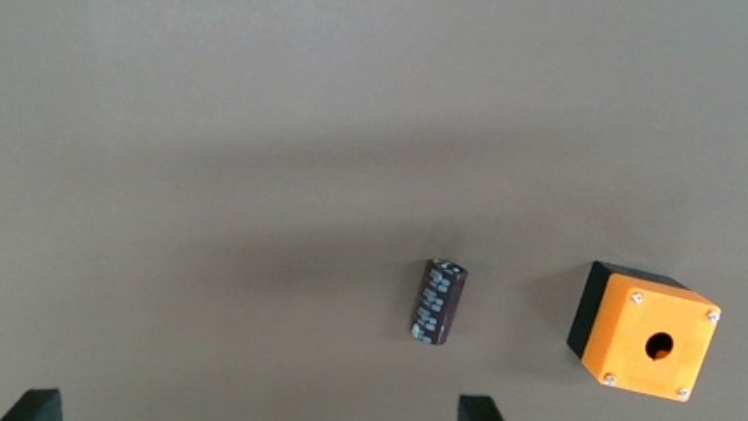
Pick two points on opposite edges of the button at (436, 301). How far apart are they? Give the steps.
Actual span ≈ 6.8 cm
Edges: (424, 342), (449, 261)
Span in pixels = √((449 − 424)² + (342 − 261)²) = 85 px
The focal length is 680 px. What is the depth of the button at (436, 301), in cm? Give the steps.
Depth = focal length × actual span / span in pixels = 680 × 6.8 / 85 = 54.4 cm
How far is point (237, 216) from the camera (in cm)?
53.3
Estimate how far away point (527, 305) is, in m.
0.551
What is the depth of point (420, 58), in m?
0.513
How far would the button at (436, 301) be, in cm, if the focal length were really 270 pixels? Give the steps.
Depth = focal length × actual span / span in pixels = 270 × 6.8 / 85 = 21.6 cm
